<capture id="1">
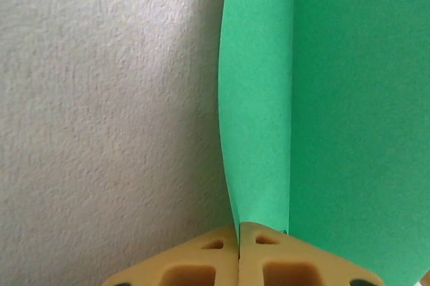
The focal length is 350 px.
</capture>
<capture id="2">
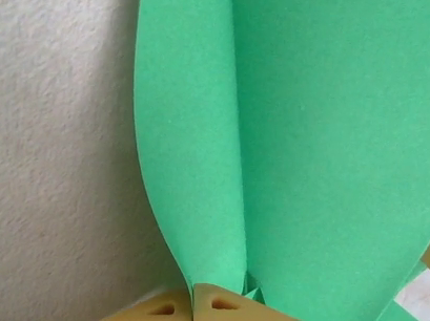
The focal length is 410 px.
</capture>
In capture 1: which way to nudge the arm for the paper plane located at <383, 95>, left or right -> right
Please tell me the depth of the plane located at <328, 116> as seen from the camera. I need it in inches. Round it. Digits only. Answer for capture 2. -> 4
